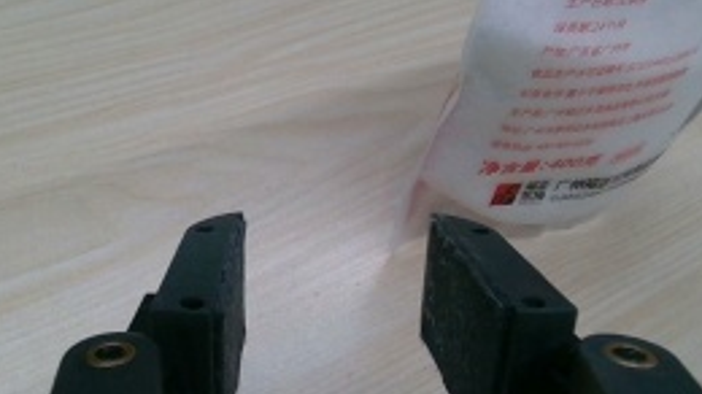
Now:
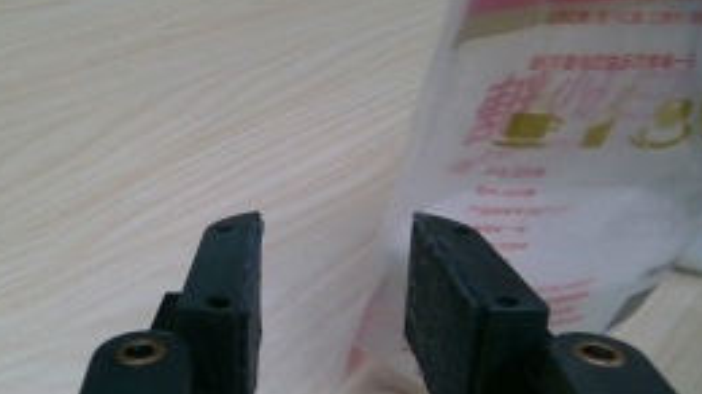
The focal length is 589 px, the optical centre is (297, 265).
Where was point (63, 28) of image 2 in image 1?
out of view
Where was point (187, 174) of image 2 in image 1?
[351, 12]
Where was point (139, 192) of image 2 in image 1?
[302, 22]
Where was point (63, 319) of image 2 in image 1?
[224, 119]
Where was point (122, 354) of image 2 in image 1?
on the gripper
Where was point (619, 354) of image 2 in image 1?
on the gripper
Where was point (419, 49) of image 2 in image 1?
out of view
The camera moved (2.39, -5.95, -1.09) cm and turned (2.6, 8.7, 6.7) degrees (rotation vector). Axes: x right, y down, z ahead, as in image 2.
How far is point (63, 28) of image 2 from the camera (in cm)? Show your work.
Same point in image 1: out of view, so can't triangulate
Estimated depth ≈ 35.1 cm
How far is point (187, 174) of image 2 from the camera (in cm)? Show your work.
Same point in image 1: (351, 12)
Lens distortion: small
Corrected for the turn = (351, 12) rotated by (-2.6, -8.7, -6.7) degrees = (234, 43)
Shift in y = 43 - 174 = -131 px
Pixels from centre = 43 - 265 = -222 px
Depth = (focal length × move down - pixels from centre × move ahead) / shift = (589 × (-5.95) - (-222) × (-1.09)) / (-131) = (-3504.55 - 241.98) / (-131) = -3746.53 / (-131) = 28.6 cm
